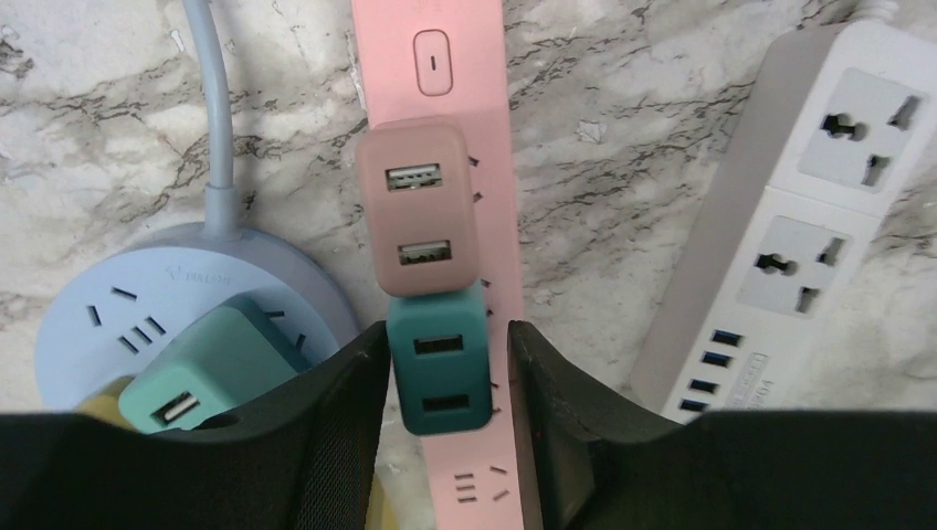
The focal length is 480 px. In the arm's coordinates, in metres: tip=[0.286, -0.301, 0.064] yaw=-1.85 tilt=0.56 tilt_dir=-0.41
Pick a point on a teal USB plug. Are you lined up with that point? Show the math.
Teal USB plug: at (438, 322)
Going straight down, the gripper lands at: (449, 330)
Offset right in the picture ≈ -0.004 m
Offset up in the picture ≈ 0.014 m
Picture right, in the arm's axes = (cos(yaw), sin(yaw)) = (cos(-1.85), sin(-1.85)) = (-0.276, -0.961)
Picture up, in the arm's axes = (-sin(yaw), cos(yaw)) = (0.961, -0.276)
Move = offset right * picture right + offset up * picture up = -0.004 * (-0.276, -0.961) + 0.014 * (0.961, -0.276) = (0.015, 0.000) m
New position = tip + move = (0.286, -0.301) + (0.015, 0.000) = (0.301, -0.301) m
Length of the move = sqrt(0.015^2 + 0.000^2) = 0.015 m
Lined up (within 0.02 m)? 0.015 < 0.02, so yes
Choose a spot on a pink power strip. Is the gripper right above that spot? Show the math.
Pink power strip: at (431, 41)
Going straight down, the gripper lands at: (449, 330)
Offset right in the picture ≈ -0.005 m
Offset up in the picture ≈ 0.085 m
Picture right, in the arm's axes = (cos(yaw), sin(yaw)) = (cos(-1.85), sin(-1.85)) = (-0.276, -0.961)
Picture up, in the arm's axes = (-sin(yaw), cos(yaw)) = (0.961, -0.276)
Move = offset right * picture right + offset up * picture up = -0.005 * (-0.276, -0.961) + 0.085 * (0.961, -0.276) = (0.083, -0.019) m
New position = tip + move = (0.286, -0.301) + (0.083, -0.019) = (0.369, -0.320) m
Length of the move = sqrt(0.083^2 + (-0.019)^2) = 0.085 m
Lined up (within 0.02 m)? 0.085 >= 0.02, so no
